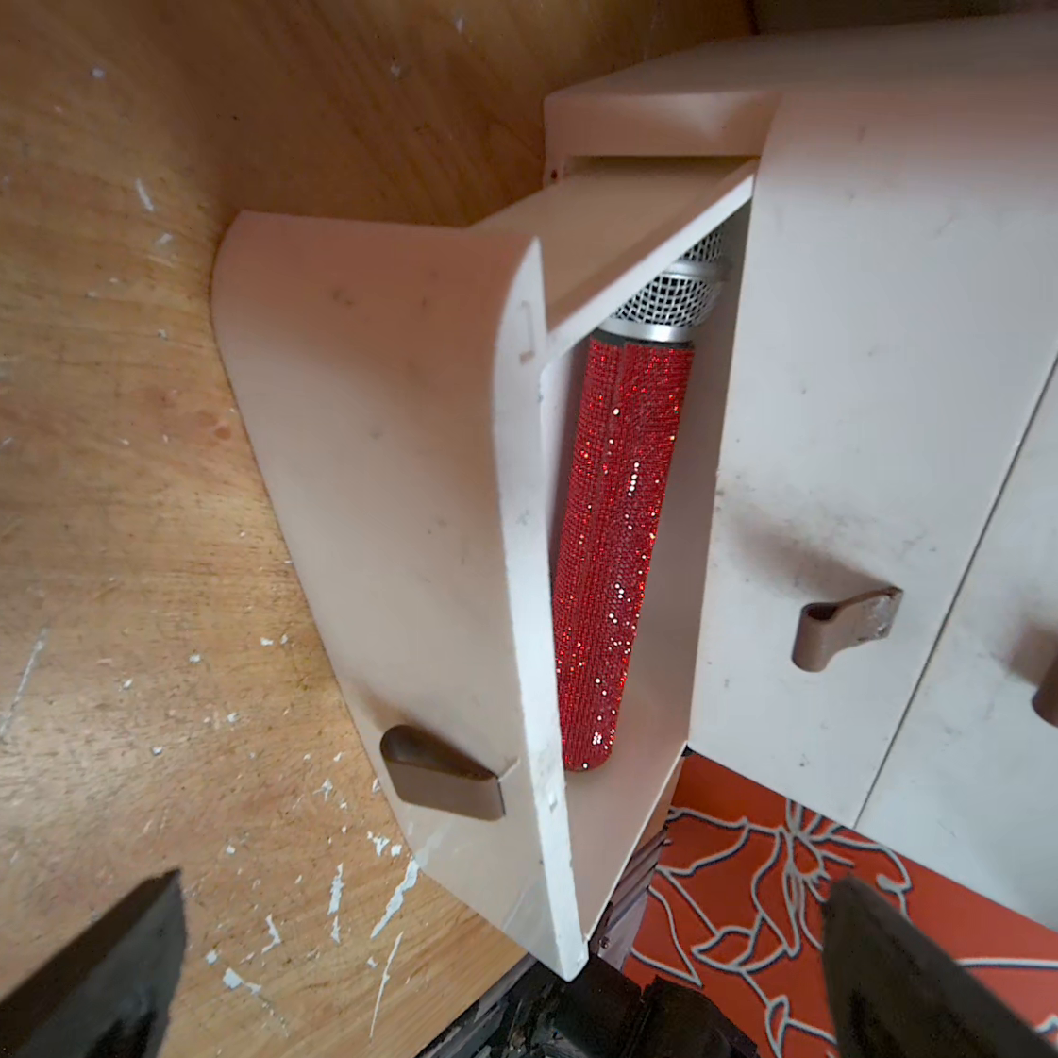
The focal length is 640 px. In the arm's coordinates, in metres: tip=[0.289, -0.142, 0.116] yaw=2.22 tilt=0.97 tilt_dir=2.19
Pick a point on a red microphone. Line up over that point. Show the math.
Red microphone: at (638, 367)
Going straight down, the gripper lands at: (130, 662)
Gap right in the image ≈ 0.167 m
Gap up in the image ≈ 0.036 m
Image right, in the arm's axes = (cos(yaw), sin(yaw)) = (cos(2.22), sin(2.22)) = (-0.605, 0.797)
Image up, in the arm's axes = (-sin(yaw), cos(yaw)) = (-0.797, -0.605)
Move = gap right × image right + gap up × image up = 0.167 × (-0.605, 0.797) + 0.036 × (-0.797, -0.605) = (-0.130, 0.111) m
Goal = tip + move = (0.289, -0.142) + (-0.130, 0.111) = (0.159, -0.031) m
Length of the move = √((-0.130)² + 0.111²) = 0.171 m
Lined up already (within 0.02 m)? 0.171 ≥ 0.02, so no
